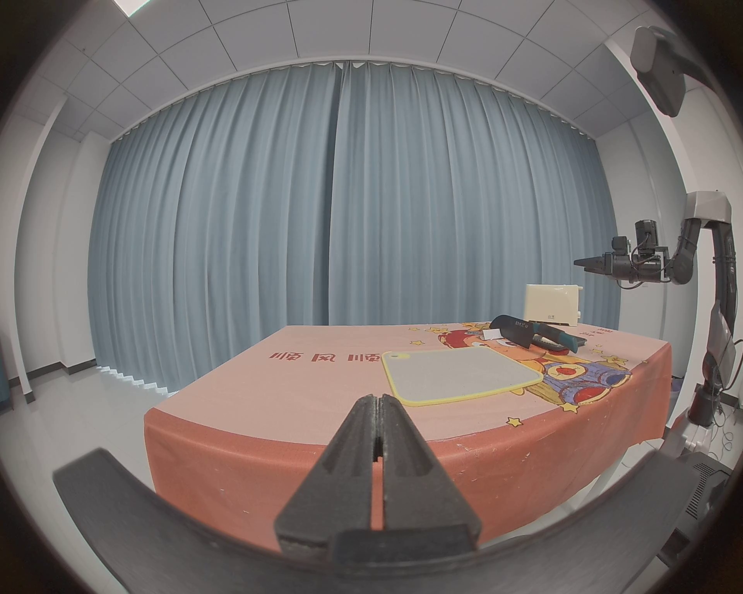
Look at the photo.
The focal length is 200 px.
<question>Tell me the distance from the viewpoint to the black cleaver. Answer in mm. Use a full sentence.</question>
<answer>Seen from the camera, the black cleaver lies at a depth of 419 millimeters.</answer>
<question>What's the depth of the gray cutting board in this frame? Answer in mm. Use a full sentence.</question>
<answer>The range from the camera to the gray cutting board is 301 millimeters.</answer>
